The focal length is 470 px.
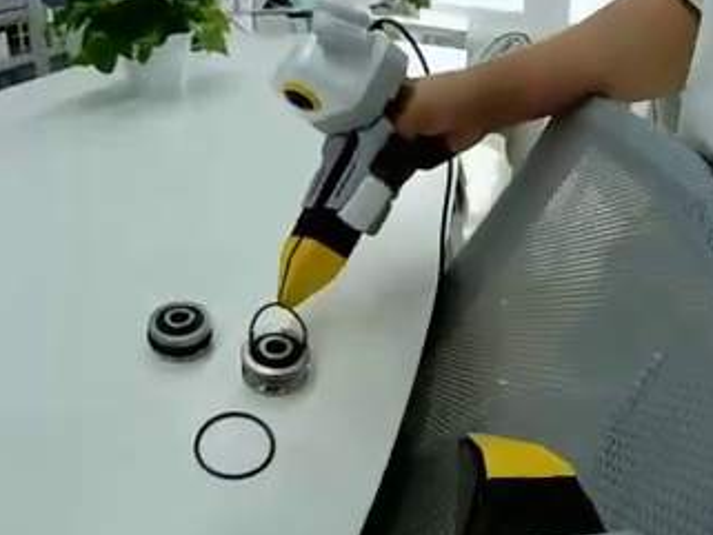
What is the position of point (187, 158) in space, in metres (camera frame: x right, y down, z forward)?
(-0.215, -0.141, 0.567)

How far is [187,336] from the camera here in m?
0.277

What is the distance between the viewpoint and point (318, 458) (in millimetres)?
239

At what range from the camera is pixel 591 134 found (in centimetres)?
29.4

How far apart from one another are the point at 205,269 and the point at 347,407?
0.568 feet

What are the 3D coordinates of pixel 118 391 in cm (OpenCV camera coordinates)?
(-13.9, 7.8, 25.1)

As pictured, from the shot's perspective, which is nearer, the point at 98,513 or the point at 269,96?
the point at 98,513

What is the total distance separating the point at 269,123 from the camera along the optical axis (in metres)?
0.712

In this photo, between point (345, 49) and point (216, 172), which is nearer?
point (345, 49)

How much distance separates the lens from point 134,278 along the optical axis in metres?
0.345

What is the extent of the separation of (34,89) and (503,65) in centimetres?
115.4

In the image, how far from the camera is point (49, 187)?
46.6 centimetres

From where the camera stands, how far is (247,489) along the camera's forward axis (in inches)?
8.50

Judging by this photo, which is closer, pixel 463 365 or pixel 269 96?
pixel 463 365

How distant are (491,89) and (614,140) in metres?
0.094

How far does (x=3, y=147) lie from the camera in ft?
1.885

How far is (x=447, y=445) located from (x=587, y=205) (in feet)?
0.556

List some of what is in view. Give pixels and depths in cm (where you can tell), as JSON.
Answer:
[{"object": "green plant", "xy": [129, 14], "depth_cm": 71.7}, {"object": "loose rubber ring", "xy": [205, 447]}]
